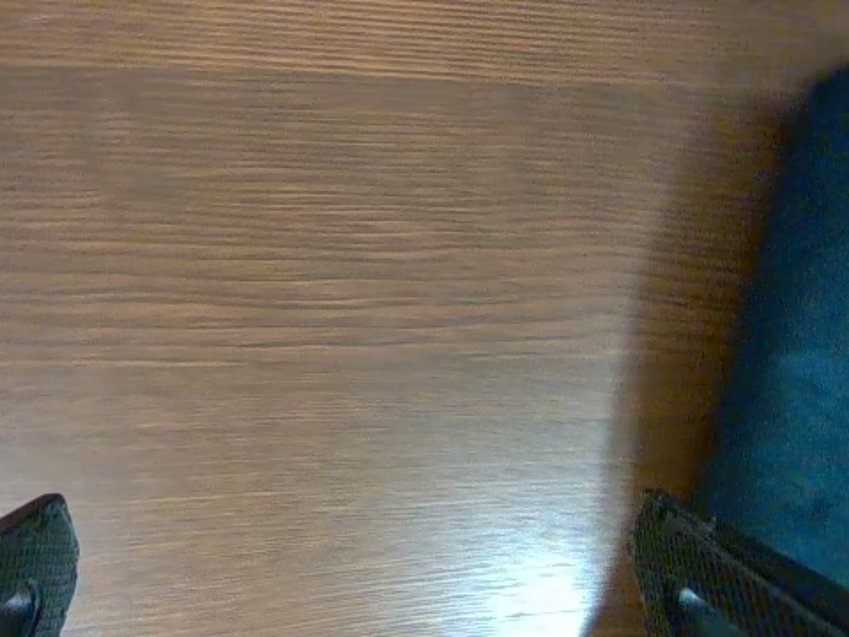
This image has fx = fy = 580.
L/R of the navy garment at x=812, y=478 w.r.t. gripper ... right
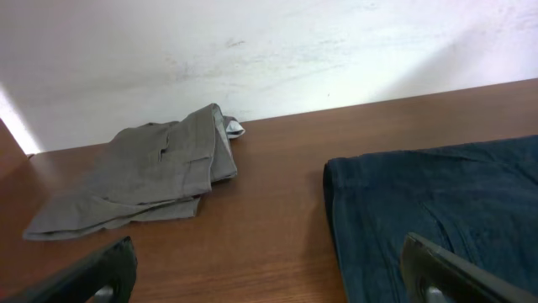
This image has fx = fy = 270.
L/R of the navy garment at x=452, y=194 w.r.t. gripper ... right
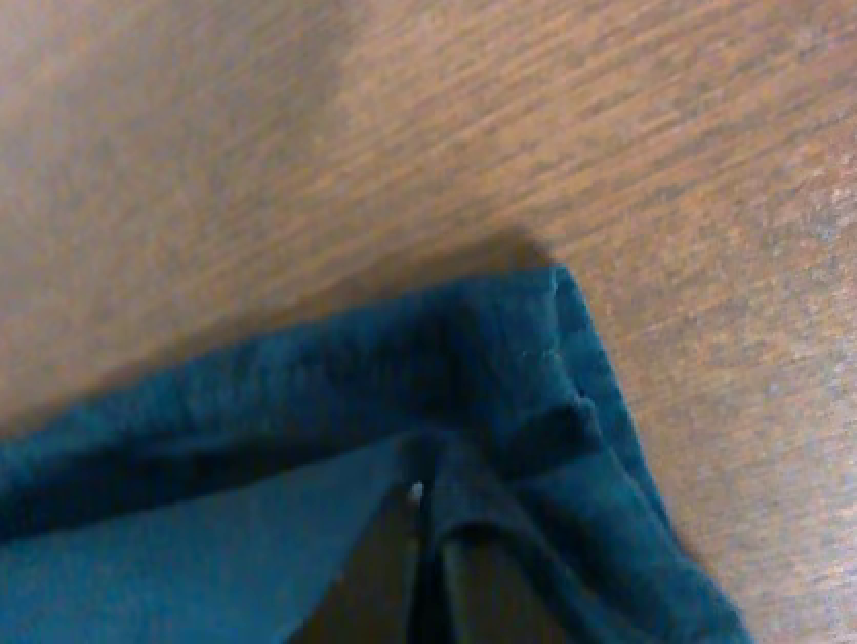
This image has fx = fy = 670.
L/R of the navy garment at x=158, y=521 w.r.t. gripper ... left
